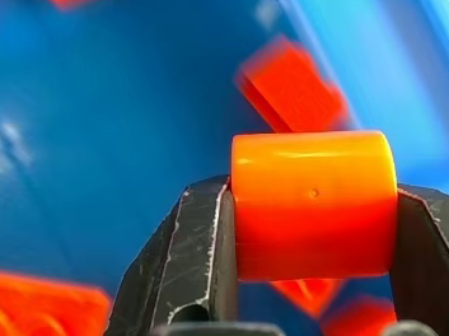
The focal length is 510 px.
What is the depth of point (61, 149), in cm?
15.1
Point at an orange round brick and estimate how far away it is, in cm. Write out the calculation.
Position in the image: (312, 205)
Edges: (313, 132), (317, 277)
Span in pixels = sqrt((317 - 313)^2 + (277 - 132)^2) = 145 px
True span ≈ 2.9 cm
Depth = focal length * true span / span in pixels = 510 * 2.9 / 145 = 10.2 cm
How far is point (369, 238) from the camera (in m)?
0.095
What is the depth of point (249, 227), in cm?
9.5
